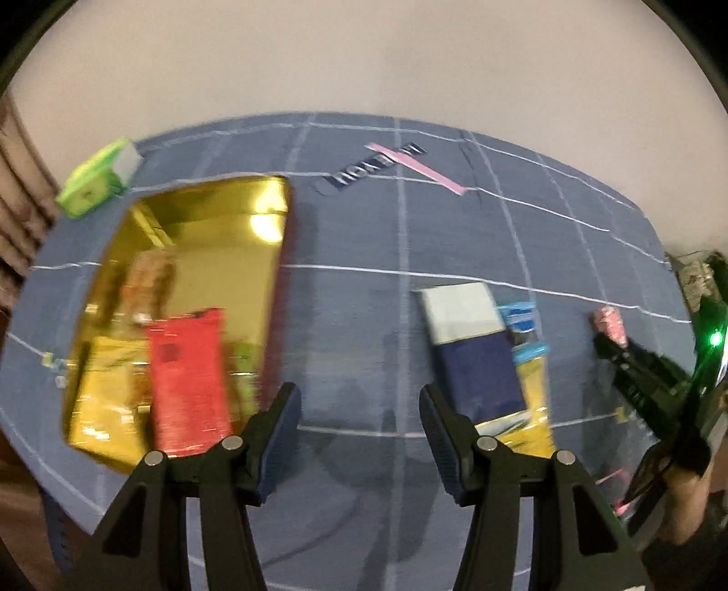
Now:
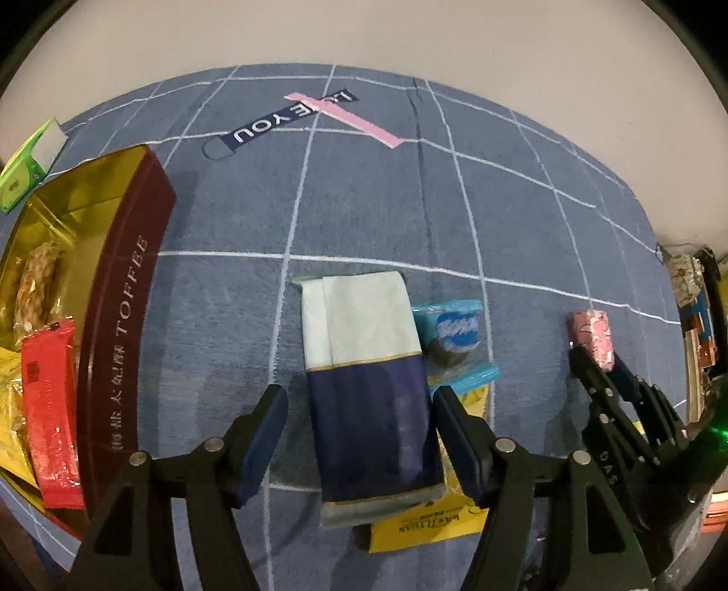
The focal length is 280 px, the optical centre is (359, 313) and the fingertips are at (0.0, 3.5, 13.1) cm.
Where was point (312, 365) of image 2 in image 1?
[440, 341]
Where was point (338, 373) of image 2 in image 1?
[457, 345]
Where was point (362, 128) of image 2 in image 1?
[435, 179]
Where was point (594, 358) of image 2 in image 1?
[612, 339]
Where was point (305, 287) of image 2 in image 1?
[426, 292]
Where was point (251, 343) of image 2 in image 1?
[386, 331]
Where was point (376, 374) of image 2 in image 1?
[481, 343]
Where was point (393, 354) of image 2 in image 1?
[488, 332]
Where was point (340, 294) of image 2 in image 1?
[451, 296]
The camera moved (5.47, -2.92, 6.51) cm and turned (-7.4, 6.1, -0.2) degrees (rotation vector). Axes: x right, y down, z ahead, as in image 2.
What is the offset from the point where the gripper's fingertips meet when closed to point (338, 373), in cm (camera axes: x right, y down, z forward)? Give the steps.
Match in image 1: (457, 345)
Lens distortion: too large to triangulate
Depth by eye ≈ 11.4 cm
Right of the camera = (x - centre x) * depth / focal length = (338 - 359) * 11.4 / 280 = -0.9 cm
Down from the camera = (y - centre y) * depth / focal length = (373 - 313) * 11.4 / 280 = 2.4 cm
From the fingertips = (right, down, depth) - fingertips = (-0.9, 2.4, 11.4) - (0.0, 3.5, 13.1) = (-0.9, -1.1, -1.7) cm
Would the fingertips close on that exact spot? maybe
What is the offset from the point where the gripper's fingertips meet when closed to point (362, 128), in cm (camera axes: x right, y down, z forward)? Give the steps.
Match in image 1: (435, 179)
Lens distortion: too large to triangulate
Depth by eye ≈ 20.4 cm
Right of the camera ≈ 0.3 cm
Down from the camera ≈ -16.1 cm
From the fingertips = (right, down, depth) - fingertips = (0.3, -16.1, 20.4) - (0.0, 3.5, 13.1) = (0.3, -19.6, 7.3) cm
Would the fingertips close on that exact spot? no
